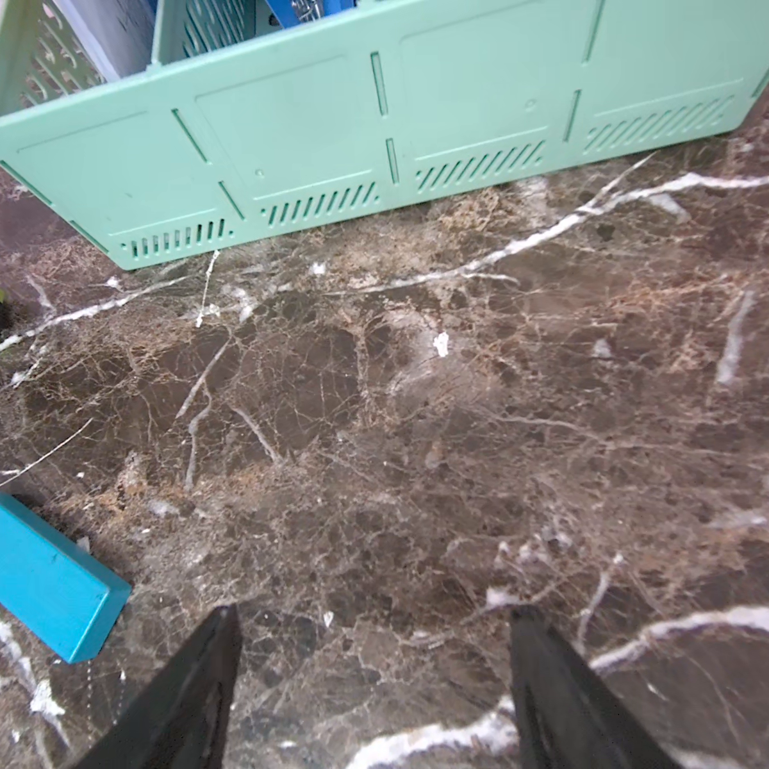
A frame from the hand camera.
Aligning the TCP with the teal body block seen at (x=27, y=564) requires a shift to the left.
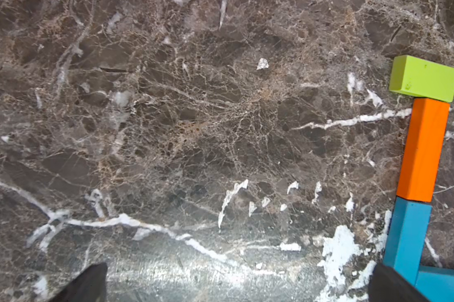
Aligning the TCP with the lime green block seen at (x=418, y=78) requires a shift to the right.
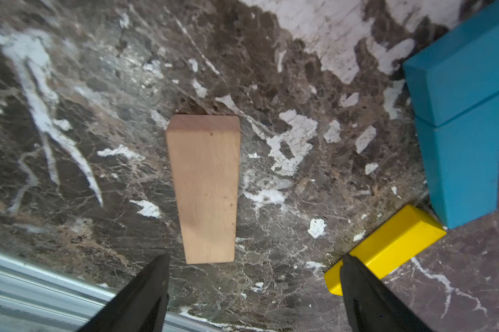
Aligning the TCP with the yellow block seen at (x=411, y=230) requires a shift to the right.
